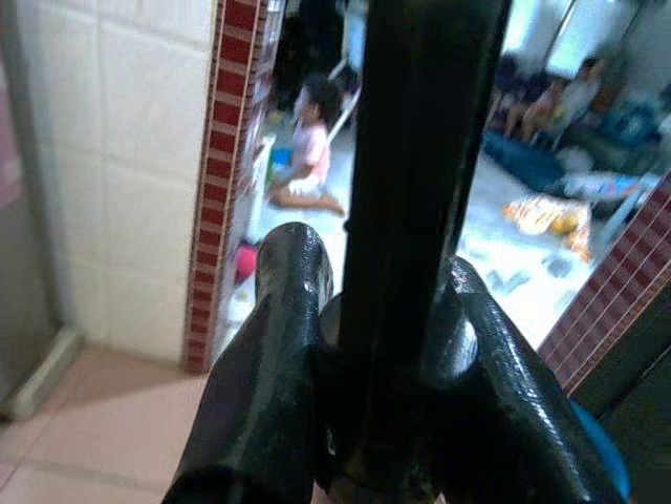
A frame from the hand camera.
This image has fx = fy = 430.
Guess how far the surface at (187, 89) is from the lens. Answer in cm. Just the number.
70.8
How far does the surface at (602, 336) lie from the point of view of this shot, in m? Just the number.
0.983
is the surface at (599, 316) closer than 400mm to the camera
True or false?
false
